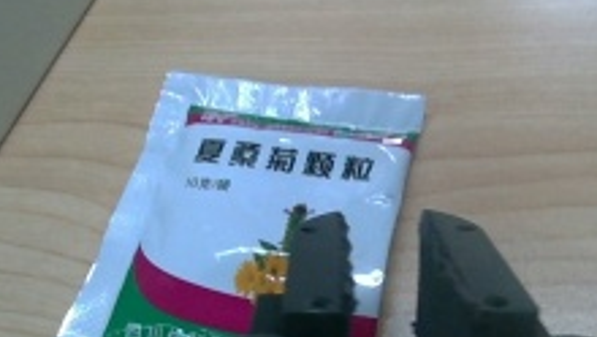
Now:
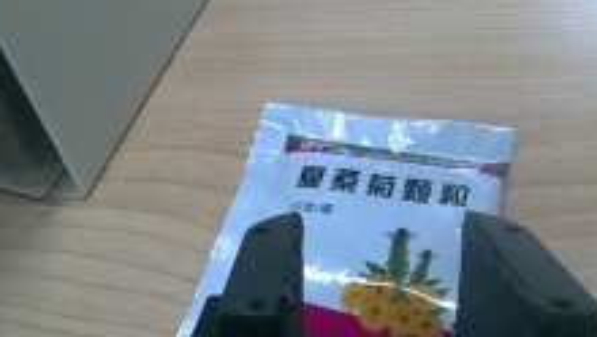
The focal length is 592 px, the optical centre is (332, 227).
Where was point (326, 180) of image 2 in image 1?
[226, 154]
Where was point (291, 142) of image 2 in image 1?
[193, 114]
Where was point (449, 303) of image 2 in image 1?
hidden
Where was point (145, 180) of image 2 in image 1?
[43, 156]
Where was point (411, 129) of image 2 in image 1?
[318, 98]
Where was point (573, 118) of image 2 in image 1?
[487, 86]
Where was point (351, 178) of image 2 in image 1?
[251, 151]
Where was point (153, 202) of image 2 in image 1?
[51, 179]
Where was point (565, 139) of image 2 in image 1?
[477, 109]
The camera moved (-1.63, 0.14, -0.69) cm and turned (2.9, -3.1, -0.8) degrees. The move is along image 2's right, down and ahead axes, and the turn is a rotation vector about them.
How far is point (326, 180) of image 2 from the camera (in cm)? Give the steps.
Match in image 1: (226, 154)
Lens distortion: small
Without the rotation = (226, 154) rotated by (-2.9, 3.1, 0.8) degrees = (260, 183)
Parallax in x = 260 - 326 = -66 px
Pixels from centre = 260 - 332 = -72 px
Depth = (focal length * move right - pixels from centre * move ahead) / parallax = (592 * (-1.63) - (-72) * (-0.69)) / (-66) = (-964.96 - 49.68) / (-66) = -1014.64 / (-66) = 15.4 cm
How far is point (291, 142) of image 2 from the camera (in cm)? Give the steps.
Match in image 1: (193, 114)
Lens distortion: small
Without the rotation = (193, 114) rotated by (-2.9, 3.1, 0.8) degrees = (229, 144)
Parallax in x = 229 - 291 = -62 px
Pixels from centre = 229 - 332 = -103 px
Depth = (focal length * move right - pixels from centre * move ahead) / parallax = (592 * (-1.63) - (-103) * (-0.69)) / (-62) = (-964.96 - 71.07) / (-62) = -1036.03 / (-62) = 16.7 cm
